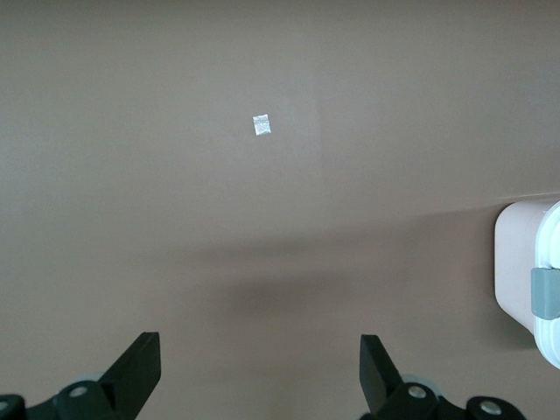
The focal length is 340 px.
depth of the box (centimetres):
48.6
